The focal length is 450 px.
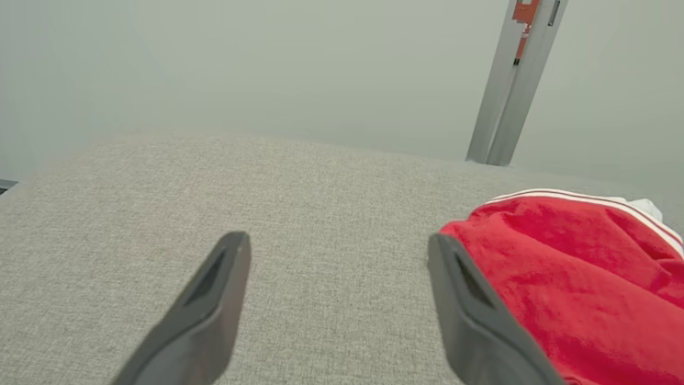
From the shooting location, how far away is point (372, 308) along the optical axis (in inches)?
9.98

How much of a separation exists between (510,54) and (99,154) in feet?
1.918

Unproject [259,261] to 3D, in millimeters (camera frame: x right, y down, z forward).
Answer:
(-52, 44, 281)

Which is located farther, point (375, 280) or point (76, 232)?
point (76, 232)

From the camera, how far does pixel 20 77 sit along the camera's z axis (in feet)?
2.485

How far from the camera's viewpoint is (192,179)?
0.368 meters

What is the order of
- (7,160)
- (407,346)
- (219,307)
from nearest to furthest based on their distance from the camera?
1. (219,307)
2. (407,346)
3. (7,160)

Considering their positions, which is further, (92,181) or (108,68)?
(108,68)

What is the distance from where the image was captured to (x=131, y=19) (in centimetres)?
70.4

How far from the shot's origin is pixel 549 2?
663mm

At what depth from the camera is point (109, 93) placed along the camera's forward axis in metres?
0.762

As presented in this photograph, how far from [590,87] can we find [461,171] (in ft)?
1.344

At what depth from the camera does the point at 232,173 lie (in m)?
0.382

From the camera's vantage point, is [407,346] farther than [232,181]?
No

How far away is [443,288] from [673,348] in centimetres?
17.2

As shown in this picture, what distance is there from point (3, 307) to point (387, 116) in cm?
61.2

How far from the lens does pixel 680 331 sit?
0.666 feet

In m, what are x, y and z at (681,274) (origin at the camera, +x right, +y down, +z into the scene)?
(0.198, 0.048, 0.262)

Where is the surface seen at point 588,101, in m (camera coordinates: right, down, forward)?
(0.386, -0.142, 0.724)

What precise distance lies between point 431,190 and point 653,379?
0.218m

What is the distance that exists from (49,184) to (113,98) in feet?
1.524

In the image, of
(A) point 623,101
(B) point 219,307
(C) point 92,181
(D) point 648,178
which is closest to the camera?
(B) point 219,307

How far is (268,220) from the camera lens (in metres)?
0.320
